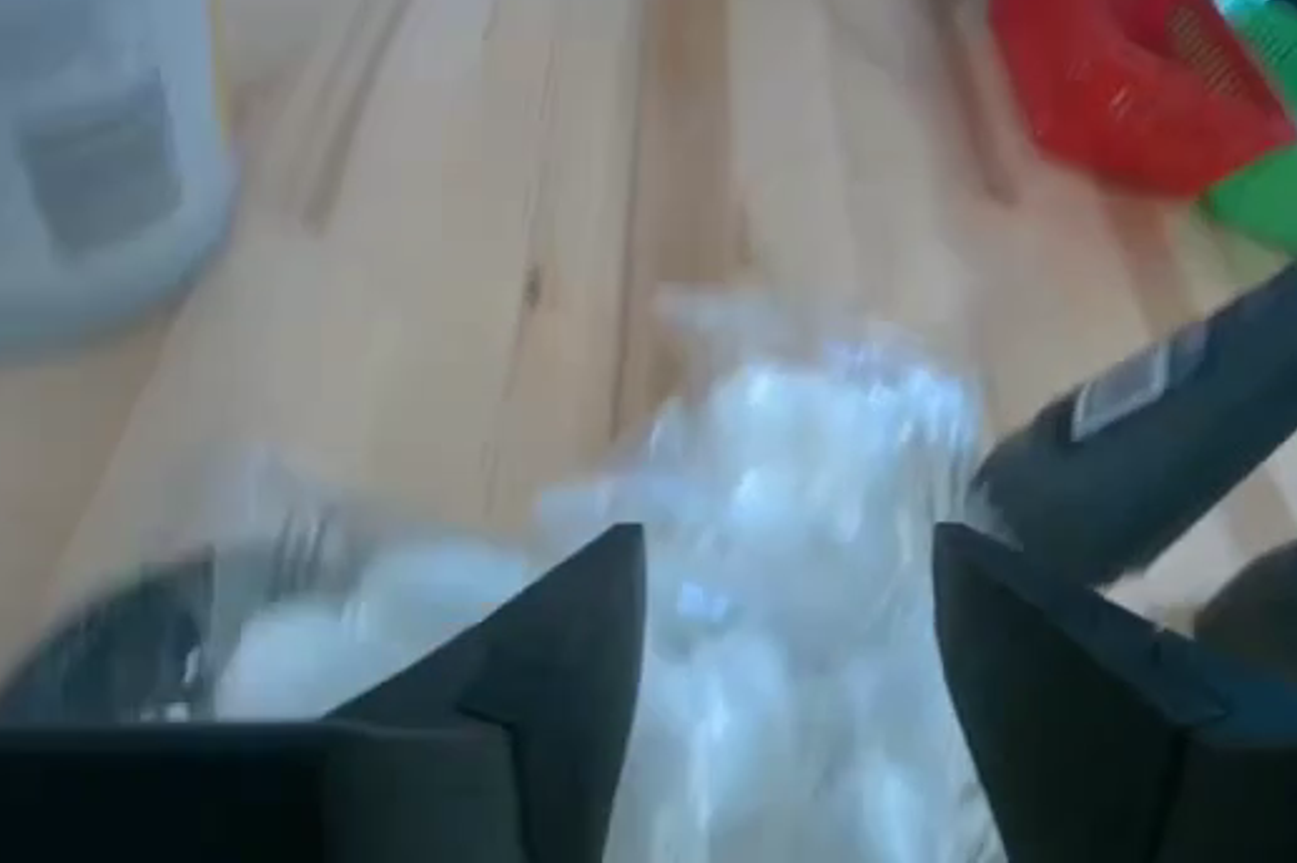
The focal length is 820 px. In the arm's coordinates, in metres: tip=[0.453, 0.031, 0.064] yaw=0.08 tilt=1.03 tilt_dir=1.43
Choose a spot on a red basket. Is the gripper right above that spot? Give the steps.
Red basket: pixel (1155, 109)
Going straight down, the gripper lands at: (648, 720)
Gap right in the image ≈ 0.197 m
Gap up in the image ≈ 0.265 m
Image right, in the arm's axes = (cos(yaw), sin(yaw)) = (cos(0.08), sin(0.08)) = (0.997, 0.080)
Image up, in the arm's axes = (-sin(yaw), cos(yaw)) = (-0.080, 0.997)
Move = gap right * image right + gap up * image up = 0.197 * (0.997, 0.080) + 0.265 * (-0.080, 0.997) = (0.175, 0.280) m
Target = tip + move = (0.453, 0.031) + (0.175, 0.280) = (0.628, 0.311) m
Length of the move = sqrt(0.175^2 + 0.280^2) = 0.330 m
Lined up (within 0.02 m)? 0.330 >= 0.02, so no
